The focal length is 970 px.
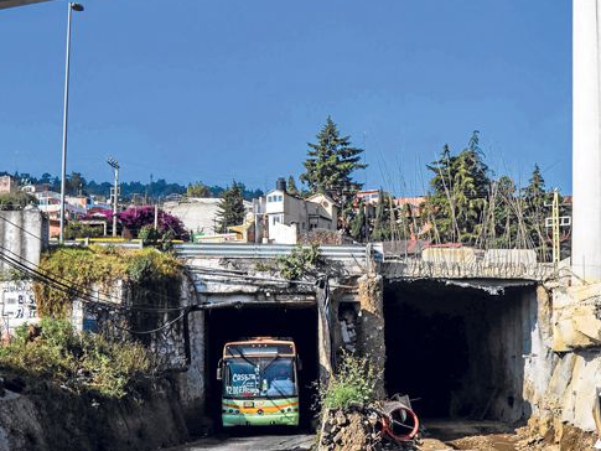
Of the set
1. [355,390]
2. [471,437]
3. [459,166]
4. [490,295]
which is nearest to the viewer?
[355,390]

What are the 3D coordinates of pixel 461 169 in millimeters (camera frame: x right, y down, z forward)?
(11598, -4057, 69971)

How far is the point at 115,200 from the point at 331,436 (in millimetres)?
47636

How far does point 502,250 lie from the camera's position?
125ft

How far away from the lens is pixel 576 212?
33.6 meters

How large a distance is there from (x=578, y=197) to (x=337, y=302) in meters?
9.30

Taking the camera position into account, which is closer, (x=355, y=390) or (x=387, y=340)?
(x=355, y=390)

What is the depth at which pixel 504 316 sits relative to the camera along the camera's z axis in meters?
39.5

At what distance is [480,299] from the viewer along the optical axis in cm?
4202

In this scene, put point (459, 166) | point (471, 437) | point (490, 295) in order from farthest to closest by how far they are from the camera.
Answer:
point (459, 166) → point (490, 295) → point (471, 437)

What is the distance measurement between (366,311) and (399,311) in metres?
11.0

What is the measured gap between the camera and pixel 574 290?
31.7m

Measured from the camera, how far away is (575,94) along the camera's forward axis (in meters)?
33.8

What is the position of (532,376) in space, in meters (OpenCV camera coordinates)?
(8.38, 5.44, 35.06)

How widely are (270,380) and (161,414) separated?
4.82 meters

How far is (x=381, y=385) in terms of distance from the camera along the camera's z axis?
34001mm

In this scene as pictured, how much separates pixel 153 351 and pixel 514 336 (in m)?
14.1

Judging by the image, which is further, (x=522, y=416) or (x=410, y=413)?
(x=522, y=416)

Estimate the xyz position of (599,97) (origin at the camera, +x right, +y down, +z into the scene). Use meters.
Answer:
(10.15, -4.36, 33.01)

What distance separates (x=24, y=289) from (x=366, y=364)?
482 inches

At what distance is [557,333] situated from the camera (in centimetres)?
3191

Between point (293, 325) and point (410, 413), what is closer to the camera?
point (410, 413)

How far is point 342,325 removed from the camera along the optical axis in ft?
118
